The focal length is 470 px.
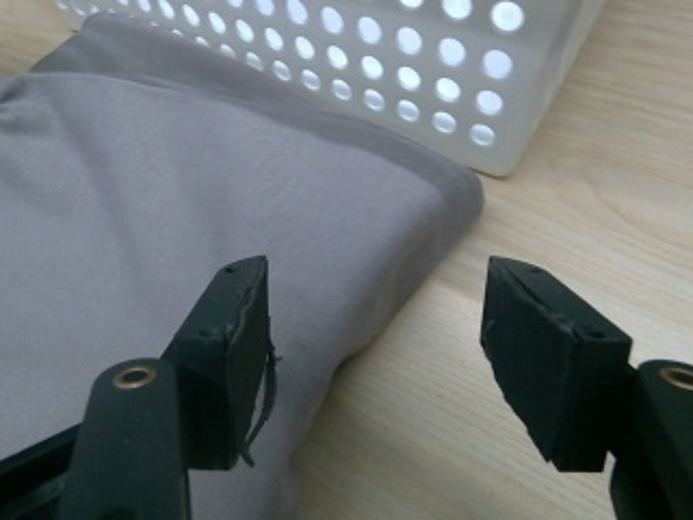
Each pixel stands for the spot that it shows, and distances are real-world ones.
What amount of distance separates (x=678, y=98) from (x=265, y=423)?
220mm

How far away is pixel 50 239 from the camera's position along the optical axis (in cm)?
17.8

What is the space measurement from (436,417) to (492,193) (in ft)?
0.297

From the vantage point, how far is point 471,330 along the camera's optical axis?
0.522ft

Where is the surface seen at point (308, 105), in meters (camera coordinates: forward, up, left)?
(0.204, 0.067, 0.017)

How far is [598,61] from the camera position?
22.2 cm

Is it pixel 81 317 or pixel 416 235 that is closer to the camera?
pixel 416 235

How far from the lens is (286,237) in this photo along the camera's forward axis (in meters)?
0.142

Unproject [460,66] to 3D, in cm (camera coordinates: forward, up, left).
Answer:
(15.3, 6.3, -3.7)

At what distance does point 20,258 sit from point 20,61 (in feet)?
0.500

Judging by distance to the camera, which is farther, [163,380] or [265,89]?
[265,89]

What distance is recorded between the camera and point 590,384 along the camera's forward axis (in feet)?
0.227

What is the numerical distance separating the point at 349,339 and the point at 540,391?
0.176ft

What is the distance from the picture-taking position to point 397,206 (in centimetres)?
14.1

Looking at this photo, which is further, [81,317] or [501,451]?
[81,317]

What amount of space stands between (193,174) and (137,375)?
114mm

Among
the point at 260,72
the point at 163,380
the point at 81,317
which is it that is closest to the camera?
the point at 163,380

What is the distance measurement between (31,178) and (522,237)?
0.654ft

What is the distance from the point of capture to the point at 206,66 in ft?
0.688

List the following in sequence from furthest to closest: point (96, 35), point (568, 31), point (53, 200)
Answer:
1. point (96, 35)
2. point (53, 200)
3. point (568, 31)

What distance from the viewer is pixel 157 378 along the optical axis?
66 mm

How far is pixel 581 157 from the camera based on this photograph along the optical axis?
0.636 feet

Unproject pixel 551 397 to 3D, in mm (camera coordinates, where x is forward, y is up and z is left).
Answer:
(74, -21, -32)
